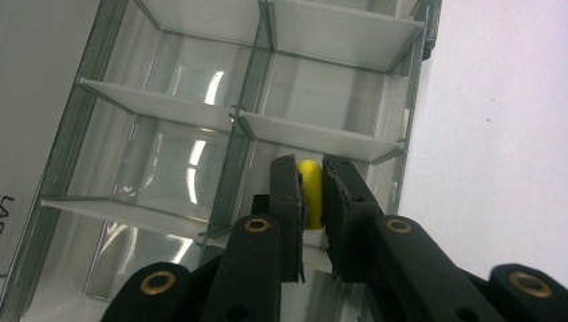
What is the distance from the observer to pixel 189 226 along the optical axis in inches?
5.10

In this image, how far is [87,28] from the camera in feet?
0.509

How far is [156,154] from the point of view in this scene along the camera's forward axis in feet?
0.491

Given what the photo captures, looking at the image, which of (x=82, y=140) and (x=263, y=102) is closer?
(x=82, y=140)

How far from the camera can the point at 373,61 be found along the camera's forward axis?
144mm

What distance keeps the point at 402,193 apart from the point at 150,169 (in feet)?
0.423

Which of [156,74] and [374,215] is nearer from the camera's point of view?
[374,215]

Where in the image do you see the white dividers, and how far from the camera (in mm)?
(315,134), 116 mm

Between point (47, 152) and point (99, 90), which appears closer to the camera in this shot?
point (99, 90)

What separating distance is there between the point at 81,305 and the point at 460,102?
0.218 meters

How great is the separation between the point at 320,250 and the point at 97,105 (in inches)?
5.04

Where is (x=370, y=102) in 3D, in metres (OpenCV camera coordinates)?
(0.045, -0.031, 0.152)

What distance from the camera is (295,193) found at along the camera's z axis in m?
0.076

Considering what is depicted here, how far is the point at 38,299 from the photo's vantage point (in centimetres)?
11.8

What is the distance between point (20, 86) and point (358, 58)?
178mm

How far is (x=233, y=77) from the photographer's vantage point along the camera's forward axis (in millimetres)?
155

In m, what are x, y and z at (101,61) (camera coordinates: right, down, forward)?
(-0.077, -0.042, 0.121)

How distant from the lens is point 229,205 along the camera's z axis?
0.132 meters
